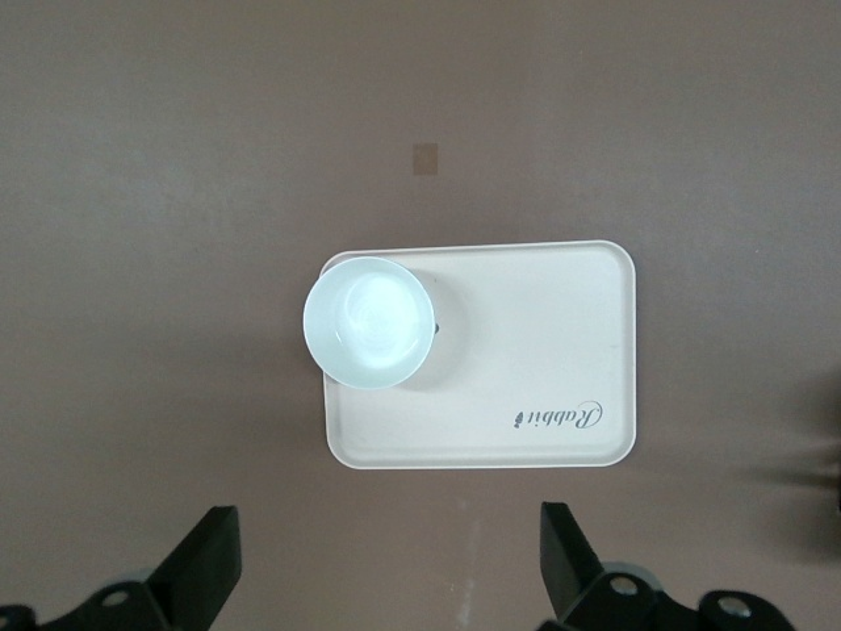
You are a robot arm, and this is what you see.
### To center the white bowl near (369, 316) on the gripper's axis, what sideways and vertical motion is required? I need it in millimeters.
43 left, 38 up

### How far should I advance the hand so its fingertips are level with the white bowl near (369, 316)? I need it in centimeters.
33.3

